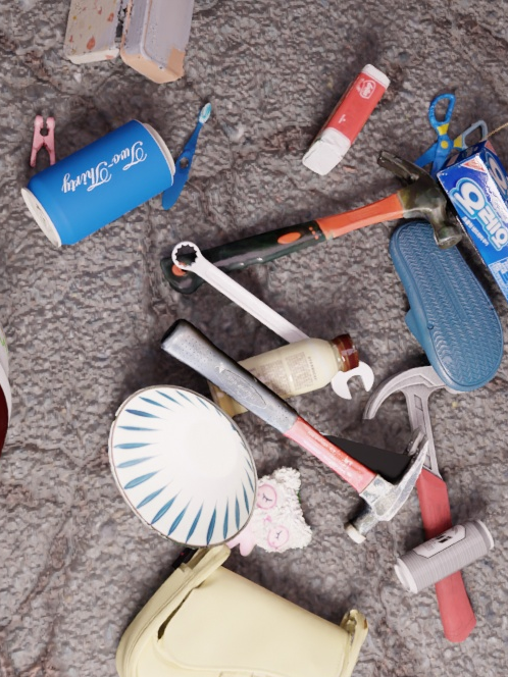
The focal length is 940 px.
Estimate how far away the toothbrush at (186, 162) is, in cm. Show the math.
Opposite edges: (210, 102), (165, 209)
True span across the view ~ 12.8 cm
Span in the image = sqrt((210 - 165)**2 + (209 - 102)**2) = 116 px
Distance = focal length * true span / span in the image = 940 * 12.8 / 116 = 103.7 cm
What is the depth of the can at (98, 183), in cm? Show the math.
Opposite edges: (34, 220), (164, 143)
True span across the view ~ 15.7 cm
Span in the image = sqrt((164 - 34)**2 + (220 - 143)**2) = 151 px
Distance = focal length * true span / span in the image = 940 * 15.7 / 151 = 97.7 cm
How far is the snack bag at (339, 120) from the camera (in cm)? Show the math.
Opposite edges: (379, 70), (313, 172)
True span across the view ~ 13.7 cm
Span in the image = sqrt((379 - 313)**2 + (172 - 70)**2) = 121 px
Distance = focal length * true span / span in the image = 940 * 13.7 / 121 = 106.4 cm
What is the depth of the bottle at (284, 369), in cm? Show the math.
Opposite edges: (212, 396), (357, 350)
True span across the view ~ 16.4 cm
Span in the image = sqrt((357 - 212)**2 + (396 - 350)**2) = 152 px
Distance = focal length * true span / span in the image = 940 * 16.4 / 152 = 101.4 cm
